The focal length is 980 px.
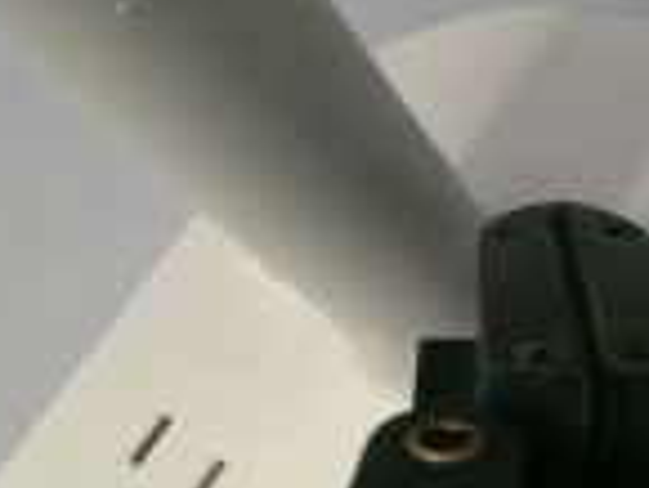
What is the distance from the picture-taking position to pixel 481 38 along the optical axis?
5.68 inches

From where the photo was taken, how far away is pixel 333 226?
9.4 cm

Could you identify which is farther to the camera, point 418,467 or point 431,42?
point 431,42

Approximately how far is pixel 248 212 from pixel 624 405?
0.04 metres

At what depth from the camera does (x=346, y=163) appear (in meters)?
0.09

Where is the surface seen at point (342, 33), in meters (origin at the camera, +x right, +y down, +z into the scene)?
(0.002, -0.018, 0.085)

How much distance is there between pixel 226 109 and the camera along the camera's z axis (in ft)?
0.26

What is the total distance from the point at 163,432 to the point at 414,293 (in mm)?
62

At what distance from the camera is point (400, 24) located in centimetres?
19.6

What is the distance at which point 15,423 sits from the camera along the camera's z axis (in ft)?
0.65

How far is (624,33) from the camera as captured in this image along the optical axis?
0.432ft

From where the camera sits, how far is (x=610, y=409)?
71 millimetres

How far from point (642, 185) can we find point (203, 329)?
0.213 feet

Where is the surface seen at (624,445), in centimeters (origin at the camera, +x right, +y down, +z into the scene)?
(2.3, 1.5, 7.1)

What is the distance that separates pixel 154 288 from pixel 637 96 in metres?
0.08

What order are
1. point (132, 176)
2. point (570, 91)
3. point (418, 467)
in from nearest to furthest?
point (418, 467) → point (570, 91) → point (132, 176)

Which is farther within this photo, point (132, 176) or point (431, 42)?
point (132, 176)

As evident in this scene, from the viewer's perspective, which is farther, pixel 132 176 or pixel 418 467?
pixel 132 176

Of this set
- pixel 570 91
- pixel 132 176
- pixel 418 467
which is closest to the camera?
pixel 418 467

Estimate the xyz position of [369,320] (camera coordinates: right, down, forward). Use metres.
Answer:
(0.005, 0.007, 0.093)

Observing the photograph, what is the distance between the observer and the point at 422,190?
0.10 meters

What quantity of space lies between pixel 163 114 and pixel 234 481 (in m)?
0.07
